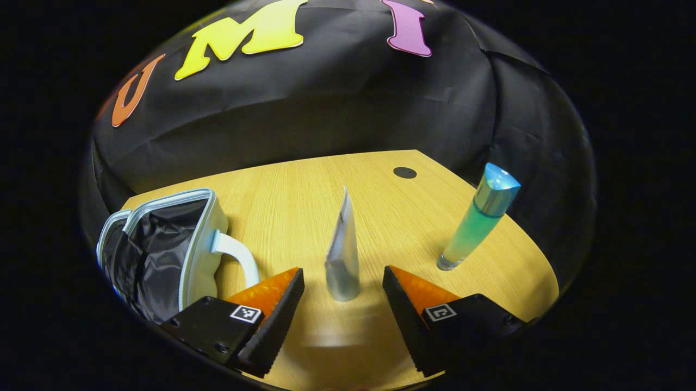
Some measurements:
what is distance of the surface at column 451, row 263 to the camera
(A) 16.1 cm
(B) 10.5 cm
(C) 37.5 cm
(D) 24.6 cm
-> A
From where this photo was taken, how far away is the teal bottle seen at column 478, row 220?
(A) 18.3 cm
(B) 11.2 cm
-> B
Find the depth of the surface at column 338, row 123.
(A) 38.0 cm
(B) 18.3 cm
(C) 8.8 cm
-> A
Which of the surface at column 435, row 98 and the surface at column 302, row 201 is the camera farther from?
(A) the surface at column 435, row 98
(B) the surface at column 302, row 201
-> A
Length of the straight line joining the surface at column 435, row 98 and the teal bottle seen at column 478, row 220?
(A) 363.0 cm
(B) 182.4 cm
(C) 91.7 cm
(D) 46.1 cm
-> D
